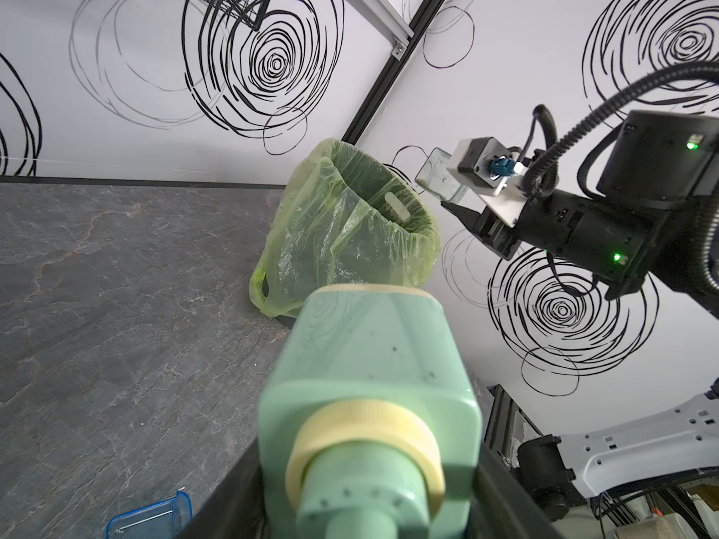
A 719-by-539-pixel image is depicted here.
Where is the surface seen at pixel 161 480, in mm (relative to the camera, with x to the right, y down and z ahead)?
(-188, 187, 285)

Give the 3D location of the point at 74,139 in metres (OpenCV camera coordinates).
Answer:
(-0.404, -0.173, 0.434)

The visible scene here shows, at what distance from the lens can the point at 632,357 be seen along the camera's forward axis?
0.63 meters

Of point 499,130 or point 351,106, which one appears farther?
point 351,106

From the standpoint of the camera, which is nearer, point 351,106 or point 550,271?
point 550,271

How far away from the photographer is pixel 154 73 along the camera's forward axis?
0.44 meters

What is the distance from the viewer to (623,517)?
2.335 feet

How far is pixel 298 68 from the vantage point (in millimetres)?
601

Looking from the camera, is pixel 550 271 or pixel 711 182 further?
pixel 550 271

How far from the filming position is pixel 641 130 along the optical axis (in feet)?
0.72

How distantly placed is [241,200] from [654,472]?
2.598 ft

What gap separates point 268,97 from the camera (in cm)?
60.3

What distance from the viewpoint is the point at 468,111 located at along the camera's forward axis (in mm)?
706

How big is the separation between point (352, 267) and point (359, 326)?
10.62 inches

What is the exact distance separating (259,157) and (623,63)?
2.455 ft

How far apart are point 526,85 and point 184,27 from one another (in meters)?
0.64

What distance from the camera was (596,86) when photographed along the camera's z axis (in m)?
0.58

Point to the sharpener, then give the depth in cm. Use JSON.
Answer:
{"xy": [369, 373], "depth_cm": 7.1}
